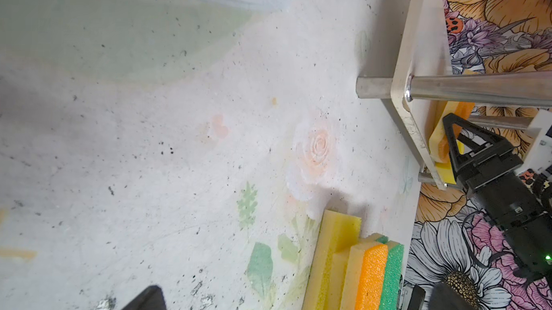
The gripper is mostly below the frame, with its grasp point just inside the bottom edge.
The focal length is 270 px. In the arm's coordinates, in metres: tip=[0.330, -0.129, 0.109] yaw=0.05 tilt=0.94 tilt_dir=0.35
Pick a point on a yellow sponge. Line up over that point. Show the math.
Yellow sponge: at (339, 230)
Where the gripper would land: (157, 216)
Offset right in the picture ≈ 0.183 m
Offset up in the picture ≈ -0.083 m
Picture right, in the arm's axes = (cos(yaw), sin(yaw)) = (cos(0.05), sin(0.05)) = (0.999, 0.050)
Picture up, in the arm's axes = (-sin(yaw), cos(yaw)) = (-0.050, 0.999)
Move = offset right × picture right + offset up × picture up = 0.183 × (0.999, 0.050) + (-0.083) × (-0.050, 0.999) = (0.187, -0.074) m
Goal = tip + move = (0.330, -0.129) + (0.187, -0.074) = (0.517, -0.203) m
Distance to move = √(0.187² + (-0.074)²) = 0.201 m
Lined up before moving (within 0.02 m)? 0.201 ≥ 0.02, so no
